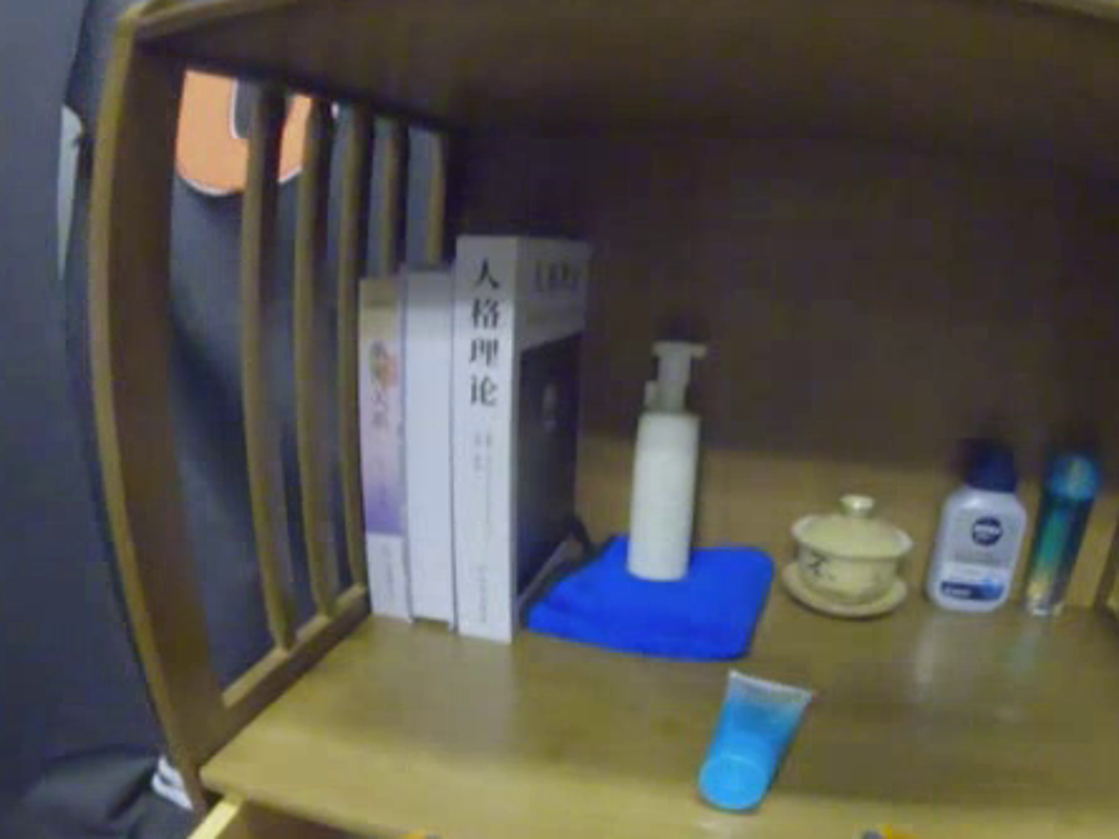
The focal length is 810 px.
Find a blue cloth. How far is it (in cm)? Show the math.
Position in the image: (679, 618)
Edge pixels: (547, 590), (761, 607)
Size in the image = sqrt((761 - 547)^2 + (607 - 590)^2) = 215 px
Physical size ≈ 13.8 cm
Distance = focal length * physical size / size in the image = 810 * 13.8 / 215 = 52.0 cm
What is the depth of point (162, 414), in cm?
29.3
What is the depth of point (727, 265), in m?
0.522
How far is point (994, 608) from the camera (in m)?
0.560
